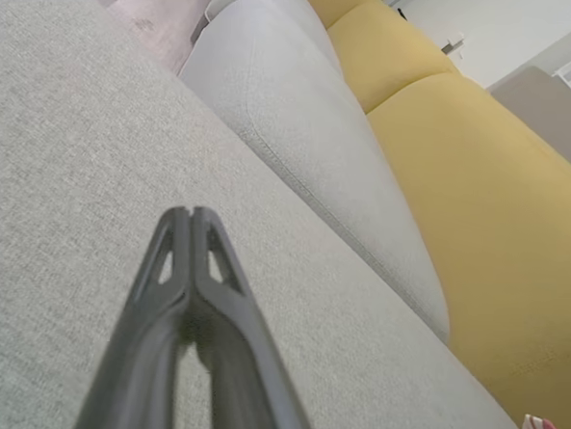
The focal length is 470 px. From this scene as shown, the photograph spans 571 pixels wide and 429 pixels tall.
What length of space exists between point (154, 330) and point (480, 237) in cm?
105.1

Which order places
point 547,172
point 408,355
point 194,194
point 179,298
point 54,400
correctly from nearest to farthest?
point 179,298, point 54,400, point 194,194, point 408,355, point 547,172

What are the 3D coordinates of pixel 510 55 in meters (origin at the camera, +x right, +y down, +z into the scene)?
(0.857, -0.618, 1.971)

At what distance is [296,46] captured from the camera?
3.656 ft

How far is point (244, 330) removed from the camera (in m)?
0.073

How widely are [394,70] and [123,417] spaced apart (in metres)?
1.871

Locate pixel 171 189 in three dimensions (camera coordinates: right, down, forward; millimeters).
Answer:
(-63, -14, 256)

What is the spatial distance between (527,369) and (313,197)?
18.20 inches

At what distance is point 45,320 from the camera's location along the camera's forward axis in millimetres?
149

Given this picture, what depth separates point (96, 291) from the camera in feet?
0.570

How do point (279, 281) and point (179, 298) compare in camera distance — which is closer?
point (179, 298)

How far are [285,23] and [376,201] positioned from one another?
2.272 ft

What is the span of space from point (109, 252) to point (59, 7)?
189mm

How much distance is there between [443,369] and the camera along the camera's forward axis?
1.630ft

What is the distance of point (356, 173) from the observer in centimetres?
80.7

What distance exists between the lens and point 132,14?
4.572 ft

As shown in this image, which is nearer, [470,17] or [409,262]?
[409,262]

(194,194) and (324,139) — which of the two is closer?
(194,194)

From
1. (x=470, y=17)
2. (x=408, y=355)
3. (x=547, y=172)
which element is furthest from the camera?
(x=470, y=17)

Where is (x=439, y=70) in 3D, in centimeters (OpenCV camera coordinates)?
(51.6, -49.3, 170.8)

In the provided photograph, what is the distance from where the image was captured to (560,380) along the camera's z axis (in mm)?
825

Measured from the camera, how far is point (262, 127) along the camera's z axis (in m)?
0.643

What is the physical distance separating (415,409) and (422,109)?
4.247 feet
